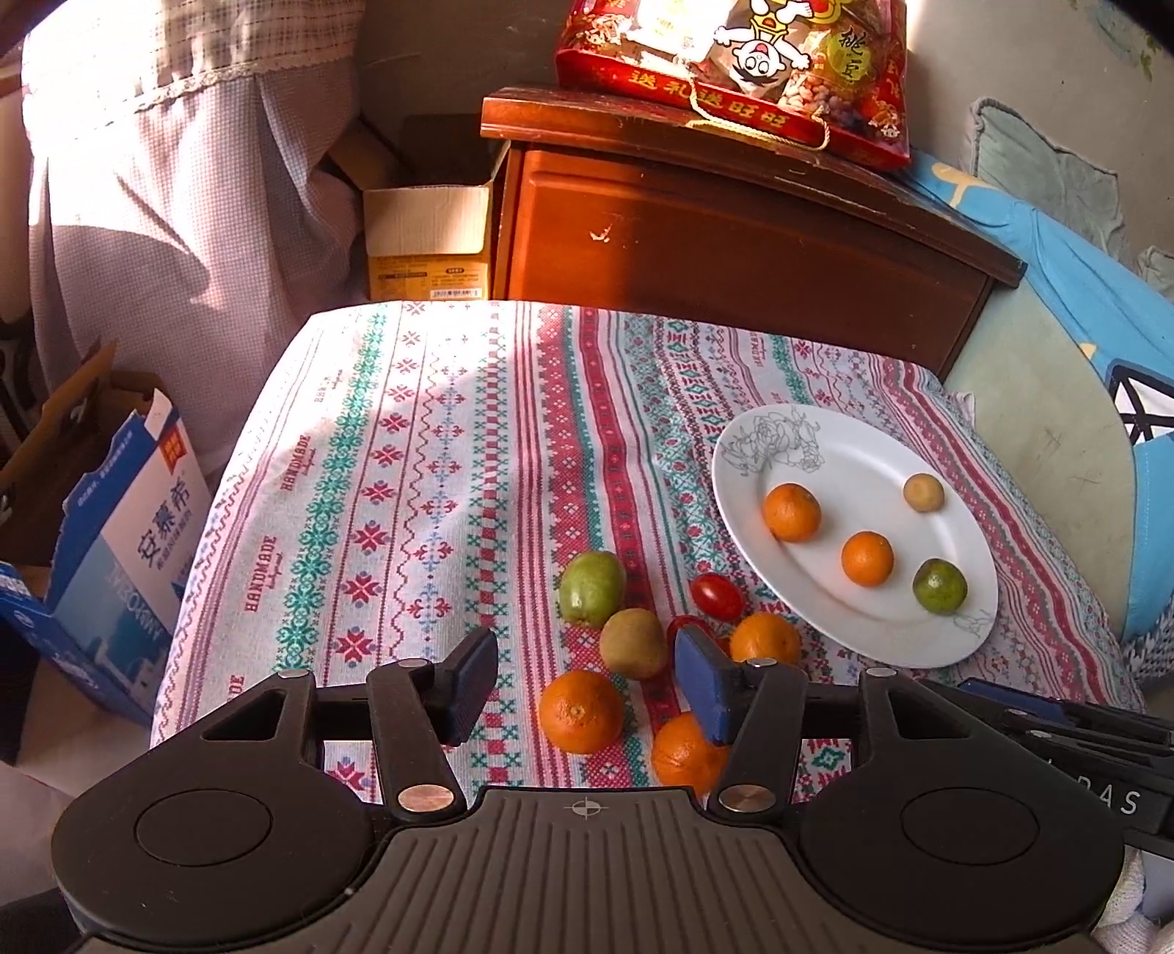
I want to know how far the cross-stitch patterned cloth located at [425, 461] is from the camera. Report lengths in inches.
Approximately 11.1 in
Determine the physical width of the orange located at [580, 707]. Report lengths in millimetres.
Approximately 30 mm
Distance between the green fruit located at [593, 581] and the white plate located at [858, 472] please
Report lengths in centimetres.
Approximately 22.1 cm
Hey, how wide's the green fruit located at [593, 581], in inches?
Approximately 1.0 in
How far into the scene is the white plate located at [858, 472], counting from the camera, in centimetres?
Approximately 33.8 cm
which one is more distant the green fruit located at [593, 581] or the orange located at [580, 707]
The green fruit
